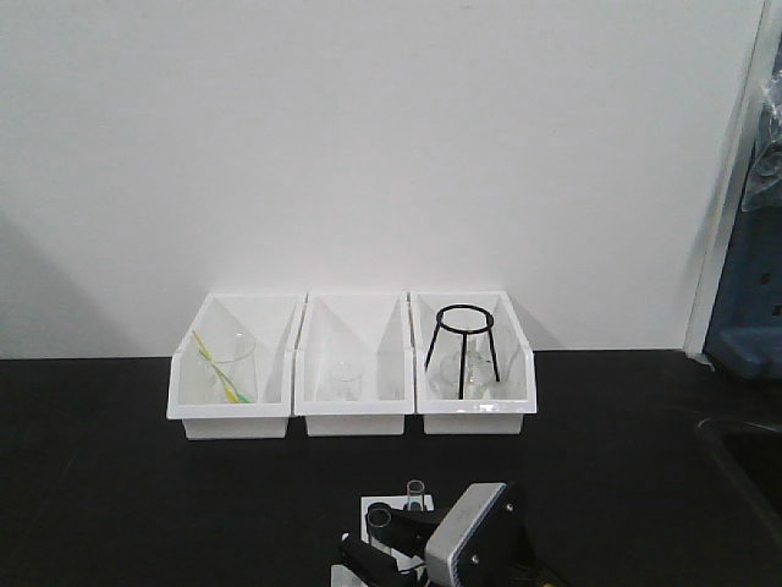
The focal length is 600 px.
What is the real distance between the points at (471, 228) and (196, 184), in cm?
41.3
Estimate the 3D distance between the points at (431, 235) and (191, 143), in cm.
37.5
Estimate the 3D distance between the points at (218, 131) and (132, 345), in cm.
38.9
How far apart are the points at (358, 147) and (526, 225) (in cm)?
27.8
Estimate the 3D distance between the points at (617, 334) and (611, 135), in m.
0.33
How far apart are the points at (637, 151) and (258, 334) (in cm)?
64.3
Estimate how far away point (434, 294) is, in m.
0.95
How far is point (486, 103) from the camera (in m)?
0.84
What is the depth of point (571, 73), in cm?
83.2
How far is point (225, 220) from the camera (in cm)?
89.8
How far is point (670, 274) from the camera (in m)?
0.96
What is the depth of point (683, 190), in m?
0.91
